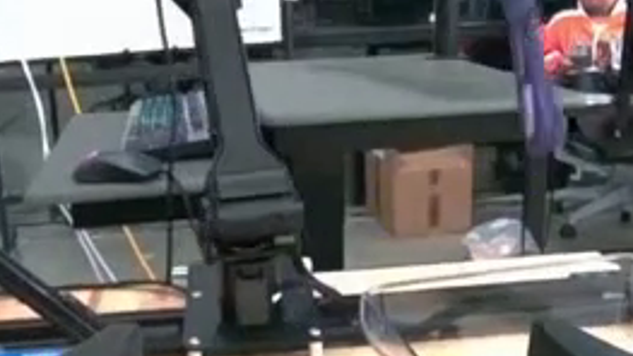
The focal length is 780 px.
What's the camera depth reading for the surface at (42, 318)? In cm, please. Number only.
66.3
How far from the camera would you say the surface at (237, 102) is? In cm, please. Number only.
68.6
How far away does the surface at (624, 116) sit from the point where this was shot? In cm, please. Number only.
224.9
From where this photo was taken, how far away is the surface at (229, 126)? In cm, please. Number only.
67.5
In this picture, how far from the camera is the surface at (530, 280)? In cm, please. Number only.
69.9
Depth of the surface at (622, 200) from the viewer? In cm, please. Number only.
336.2
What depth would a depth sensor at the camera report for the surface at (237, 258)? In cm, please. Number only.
68.0
